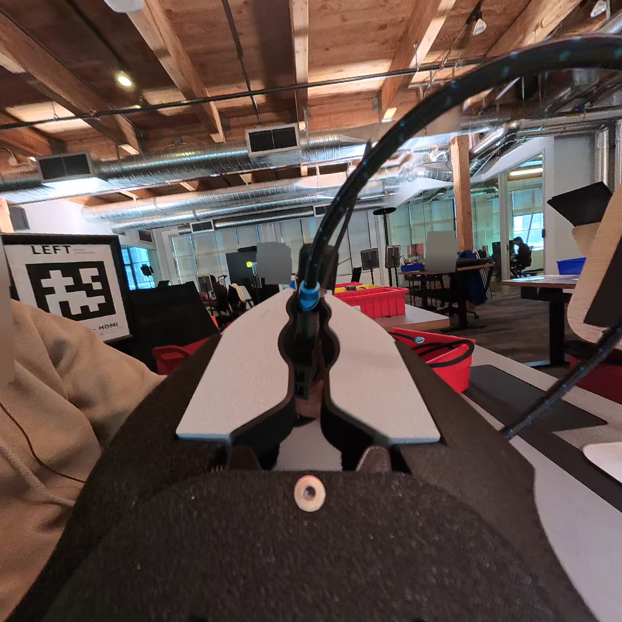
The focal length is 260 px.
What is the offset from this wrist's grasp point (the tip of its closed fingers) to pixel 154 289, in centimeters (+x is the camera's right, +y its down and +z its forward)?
(-72.9, -9.1, 107.4)

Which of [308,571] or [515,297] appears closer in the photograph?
[308,571]

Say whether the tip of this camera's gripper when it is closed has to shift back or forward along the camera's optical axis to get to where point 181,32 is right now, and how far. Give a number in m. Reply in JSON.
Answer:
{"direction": "forward", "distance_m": 2.375}

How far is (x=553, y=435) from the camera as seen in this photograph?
1.233 feet

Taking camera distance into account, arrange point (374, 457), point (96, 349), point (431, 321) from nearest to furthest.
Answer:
1. point (374, 457)
2. point (96, 349)
3. point (431, 321)

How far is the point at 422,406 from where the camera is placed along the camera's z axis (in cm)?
7.1

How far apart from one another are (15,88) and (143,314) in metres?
3.690

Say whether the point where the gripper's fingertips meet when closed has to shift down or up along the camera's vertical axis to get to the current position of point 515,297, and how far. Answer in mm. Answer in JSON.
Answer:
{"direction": "up", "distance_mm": 240}

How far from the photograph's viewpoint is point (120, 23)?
7.687 feet

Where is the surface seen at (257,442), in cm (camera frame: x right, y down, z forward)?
(-1.4, 3.4, 6.8)

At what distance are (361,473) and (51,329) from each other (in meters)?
0.485

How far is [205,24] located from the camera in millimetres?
2482

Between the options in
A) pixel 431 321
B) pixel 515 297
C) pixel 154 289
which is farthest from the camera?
pixel 515 297

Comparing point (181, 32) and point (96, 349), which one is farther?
point (181, 32)

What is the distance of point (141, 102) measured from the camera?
327.2 centimetres

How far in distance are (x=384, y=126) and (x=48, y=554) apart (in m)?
4.475

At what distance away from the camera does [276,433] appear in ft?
0.235

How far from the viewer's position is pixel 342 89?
3599mm

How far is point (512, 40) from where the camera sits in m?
2.975

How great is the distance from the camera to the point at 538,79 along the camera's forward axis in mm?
3423

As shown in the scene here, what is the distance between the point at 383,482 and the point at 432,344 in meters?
0.594

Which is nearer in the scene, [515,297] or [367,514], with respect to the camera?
[367,514]

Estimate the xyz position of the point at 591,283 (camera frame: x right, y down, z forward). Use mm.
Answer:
(374, -36, 347)

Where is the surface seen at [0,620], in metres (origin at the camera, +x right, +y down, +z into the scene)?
(-0.261, 0.260, 0.219)

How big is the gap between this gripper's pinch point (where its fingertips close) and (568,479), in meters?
0.399

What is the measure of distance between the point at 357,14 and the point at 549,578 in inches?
154.72

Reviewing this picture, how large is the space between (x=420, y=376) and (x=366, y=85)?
15.632 ft
